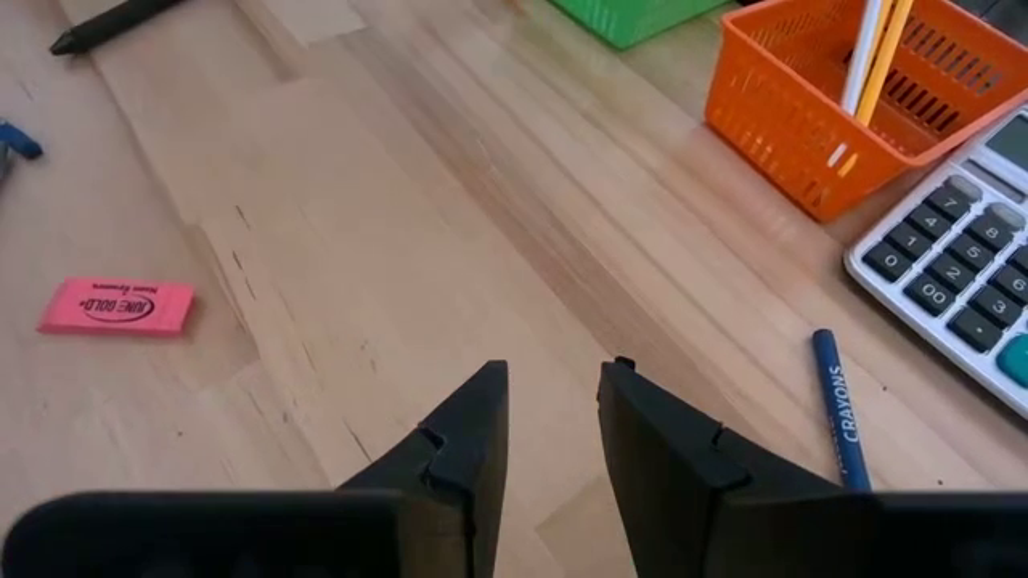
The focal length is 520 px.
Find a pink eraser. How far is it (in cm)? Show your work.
Pixel: (116, 305)
Opposite edges: (49, 305), (190, 309)
Apparent span = √((190 − 49)² + (309 − 305)²) = 141 px
Real span ≈ 4.8 cm
Distance = focal length × real span ÷ apparent span = 520 × 4.8 ÷ 141 = 17.7 cm
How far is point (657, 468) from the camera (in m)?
0.075
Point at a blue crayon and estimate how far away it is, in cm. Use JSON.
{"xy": [837, 421], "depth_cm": 20.4}
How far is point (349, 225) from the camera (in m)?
0.227
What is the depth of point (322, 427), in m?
0.181
